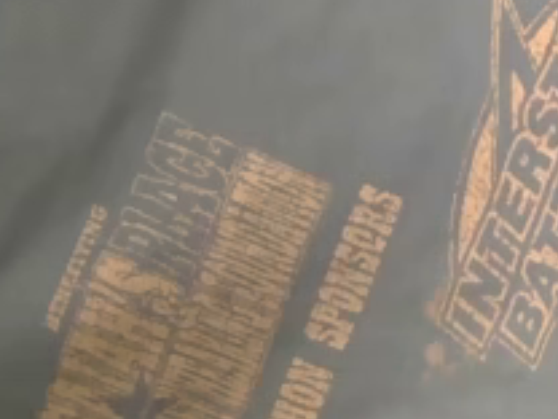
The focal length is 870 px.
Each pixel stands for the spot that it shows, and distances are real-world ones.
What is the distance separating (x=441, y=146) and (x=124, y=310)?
0.092 meters

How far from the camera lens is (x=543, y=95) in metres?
0.231

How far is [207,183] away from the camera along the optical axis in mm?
222

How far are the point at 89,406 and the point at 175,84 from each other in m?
0.083

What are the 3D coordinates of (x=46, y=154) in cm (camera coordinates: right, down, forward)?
(-5.6, -1.3, 21.7)

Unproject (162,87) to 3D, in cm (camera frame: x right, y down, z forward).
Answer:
(-2.9, -3.0, 21.8)

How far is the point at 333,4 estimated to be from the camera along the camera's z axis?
22.1 centimetres

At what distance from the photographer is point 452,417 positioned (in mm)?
237

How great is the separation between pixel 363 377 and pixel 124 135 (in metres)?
0.088

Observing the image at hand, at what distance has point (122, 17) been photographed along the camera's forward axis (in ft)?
0.707

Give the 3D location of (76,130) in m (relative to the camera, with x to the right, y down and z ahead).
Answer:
(-0.049, -0.019, 0.217)

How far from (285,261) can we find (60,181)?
5.9 centimetres

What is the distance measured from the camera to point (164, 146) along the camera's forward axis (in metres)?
0.220

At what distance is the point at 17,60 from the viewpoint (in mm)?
213

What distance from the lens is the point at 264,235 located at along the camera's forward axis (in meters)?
0.225

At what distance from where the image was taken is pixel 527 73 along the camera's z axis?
23.0cm

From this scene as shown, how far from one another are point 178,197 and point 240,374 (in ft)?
0.159

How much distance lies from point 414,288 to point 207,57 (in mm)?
81
